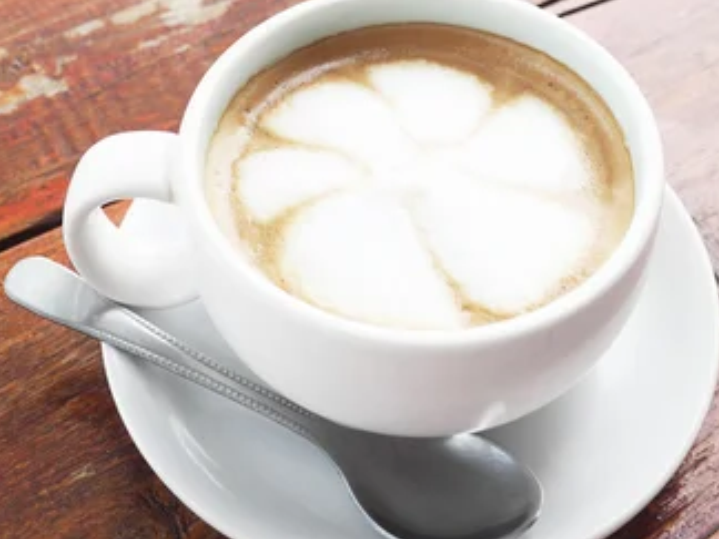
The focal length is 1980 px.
Input: Am I right that the coffee with crema at pixel 420,178 is wider than 4 centimetres? (yes/no)
Output: Yes
Input: Need to know how long the metal spoon at pixel 369,462 is before moving on. Give it in centimeters.
Output: 12 centimetres
Input: If you measured straight from the white coffee cup at pixel 327,338 to the coffee with crema at pixel 420,178 with a ruler, what would you get? Give it in centimeters.
Output: 6 centimetres
